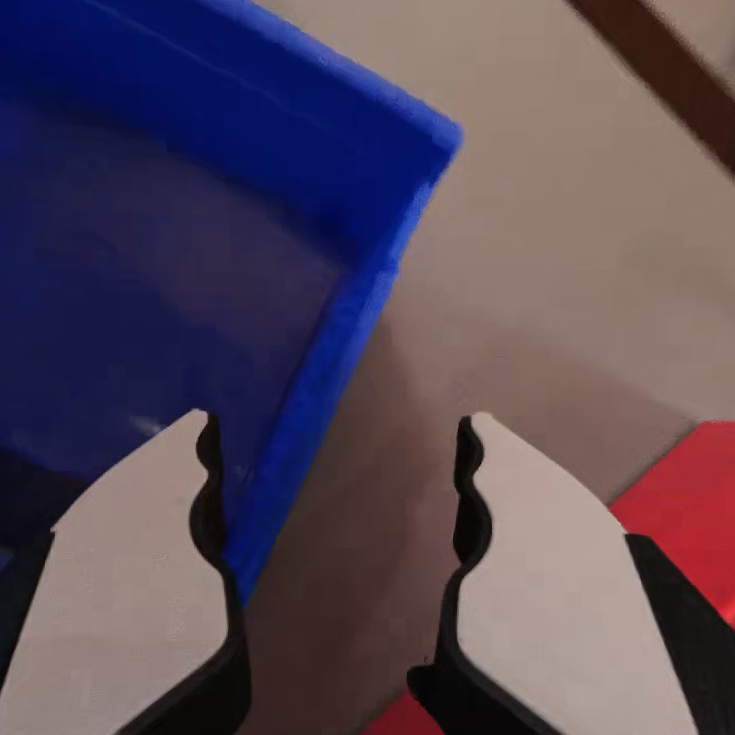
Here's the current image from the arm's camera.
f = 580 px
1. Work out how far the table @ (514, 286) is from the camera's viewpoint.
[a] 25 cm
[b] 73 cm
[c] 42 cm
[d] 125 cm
[a] 25 cm
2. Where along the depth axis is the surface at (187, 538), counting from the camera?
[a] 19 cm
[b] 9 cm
[b] 9 cm
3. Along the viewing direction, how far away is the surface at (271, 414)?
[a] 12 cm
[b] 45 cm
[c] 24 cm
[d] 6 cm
[c] 24 cm
